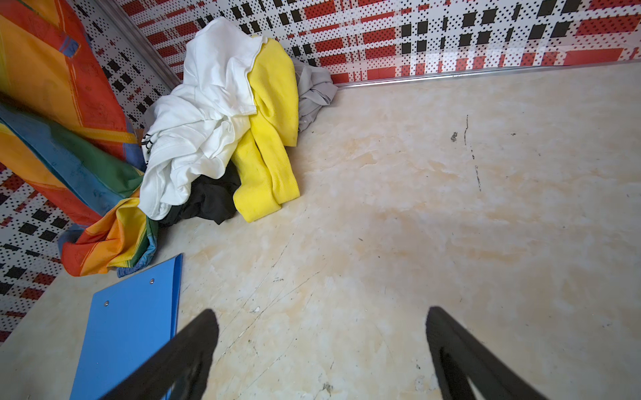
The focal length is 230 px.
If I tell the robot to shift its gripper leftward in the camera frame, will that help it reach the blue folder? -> yes
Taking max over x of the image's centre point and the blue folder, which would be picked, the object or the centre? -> the centre
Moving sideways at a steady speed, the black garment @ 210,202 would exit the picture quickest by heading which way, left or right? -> left
